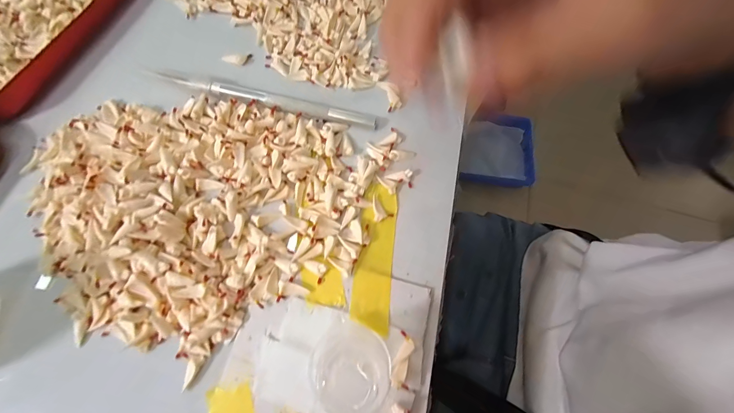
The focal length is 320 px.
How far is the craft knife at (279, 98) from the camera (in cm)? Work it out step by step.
Edge pixels: (151, 71), (378, 124)
True size across the view ≈ 14.4 cm
Size in the image = sqrt((378 - 151)^2 + (124 - 71)^2) = 233 px
Depth = focal length * true size / size in the image = 320 * 14.4 / 233 = 19.8 cm
